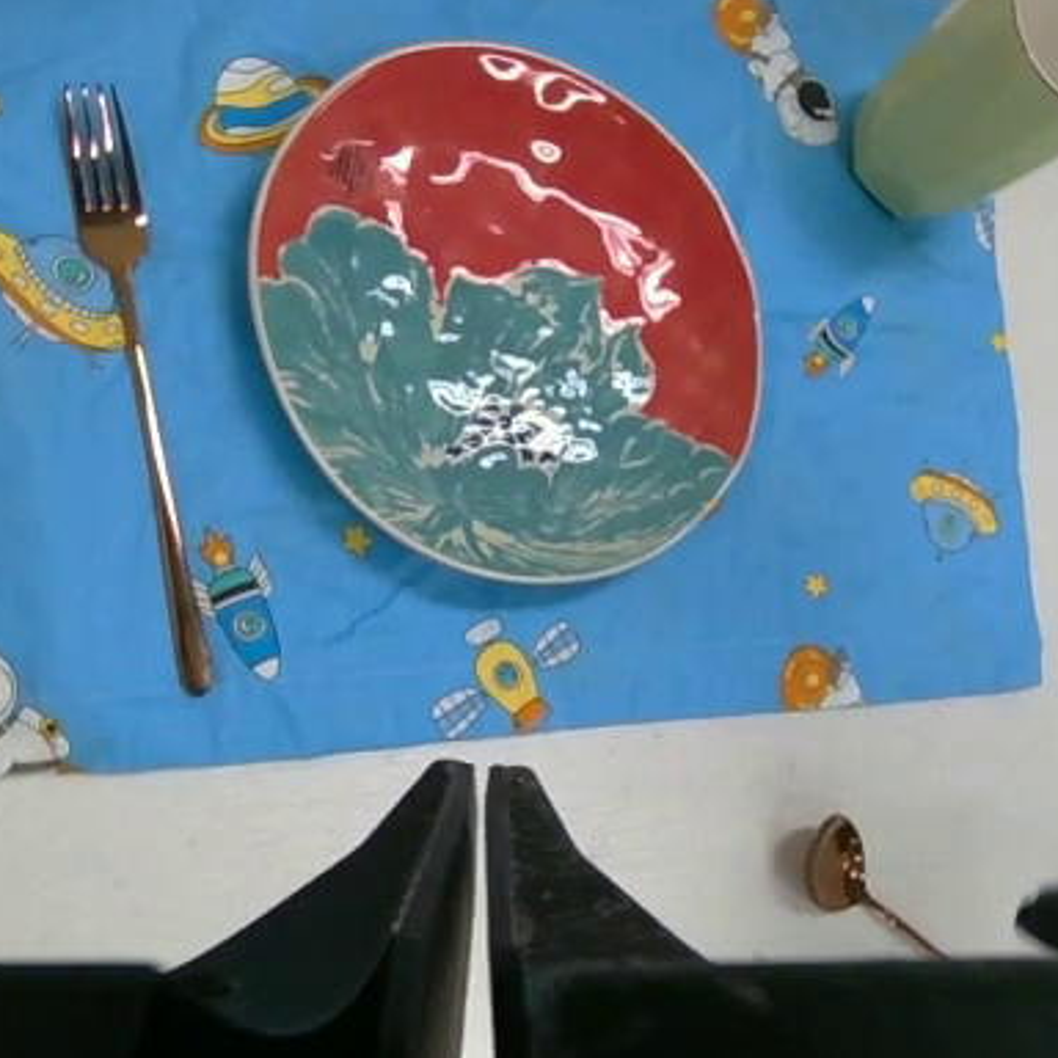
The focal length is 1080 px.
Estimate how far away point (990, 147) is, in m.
0.458
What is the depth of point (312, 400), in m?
0.387
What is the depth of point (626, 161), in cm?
44.7
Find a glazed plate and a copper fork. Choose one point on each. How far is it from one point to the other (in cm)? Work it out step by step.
Glazed plate: pixel (505, 315), depth ≈ 43.1 cm
Copper fork: pixel (97, 141), depth ≈ 37.7 cm
Gap in the image plane ≈ 15.0 cm
Depth gap = 43.1 - 37.7 = 5.4 cm
Distance = √(gap in the image plane² + depth gap²) = √(15.0² + 5.4²) = 15.9 cm
